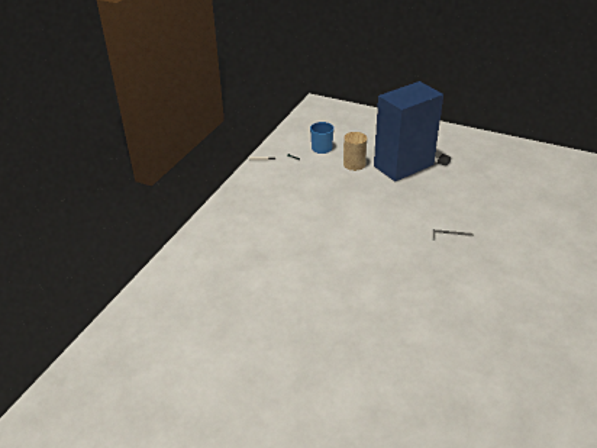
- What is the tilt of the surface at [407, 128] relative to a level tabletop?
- 90°.
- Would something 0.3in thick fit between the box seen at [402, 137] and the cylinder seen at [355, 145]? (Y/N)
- Y.
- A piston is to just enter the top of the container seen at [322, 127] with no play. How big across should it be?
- 1.7in.
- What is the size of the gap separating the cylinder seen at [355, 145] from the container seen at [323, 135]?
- 1.6in.
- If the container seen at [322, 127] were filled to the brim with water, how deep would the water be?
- 1.6in.
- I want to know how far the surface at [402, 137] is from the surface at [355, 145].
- 3.7in.
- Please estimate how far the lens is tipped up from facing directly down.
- 51°.
